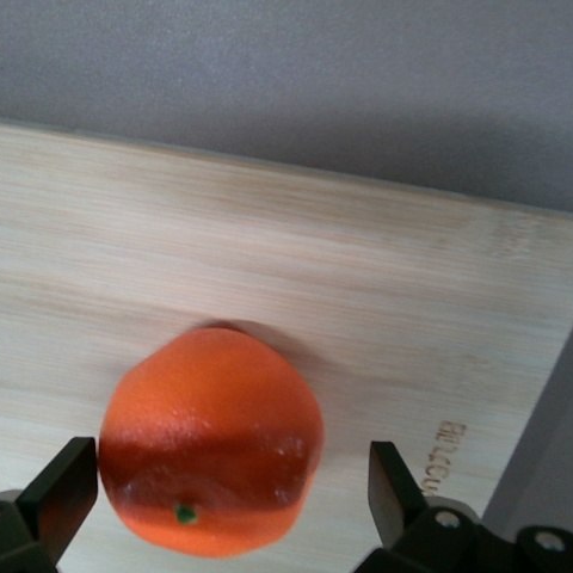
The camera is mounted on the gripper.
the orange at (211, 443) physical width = 6.8 centimetres
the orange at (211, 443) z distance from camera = 13.0 centimetres
